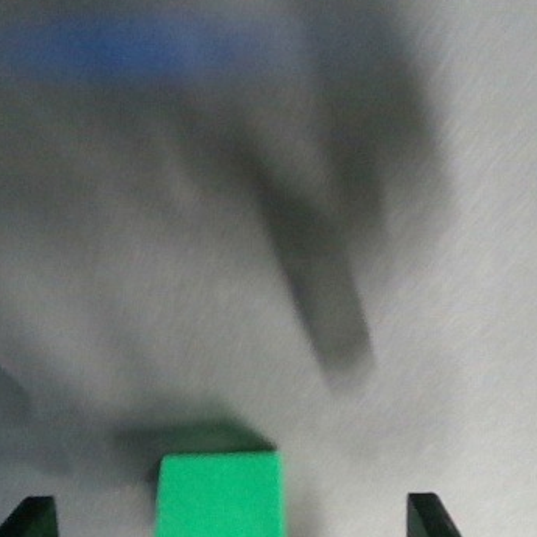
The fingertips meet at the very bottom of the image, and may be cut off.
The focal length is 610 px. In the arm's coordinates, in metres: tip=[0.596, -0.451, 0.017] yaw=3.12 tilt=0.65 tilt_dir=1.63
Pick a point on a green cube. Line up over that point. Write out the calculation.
Green cube: pixel (218, 534)
Spot straight below the gripper: (234, 535)
Offset right in the picture ≈ -0.003 m
Offset up in the picture ≈ 0.013 m
Picture right, in the arm's axes = (cos(yaw), sin(yaw)) = (cos(3.12), sin(3.12)) = (-1.000, 0.022)
Picture up, in the arm's axes = (-sin(yaw), cos(yaw)) = (-0.022, -1.000)
Move = offset right × picture right + offset up × picture up = -0.003 × (-1.000, 0.022) + 0.013 × (-0.022, -1.000) = (0.003, -0.013) m
New position = tip + move = (0.596, -0.451) + (0.003, -0.013) = (0.599, -0.464) m
Distance to move = √(0.003² + (-0.013)²) = 0.013 m
Lined up to begin with (within 0.02 m)? 0.013 < 0.02, so yes
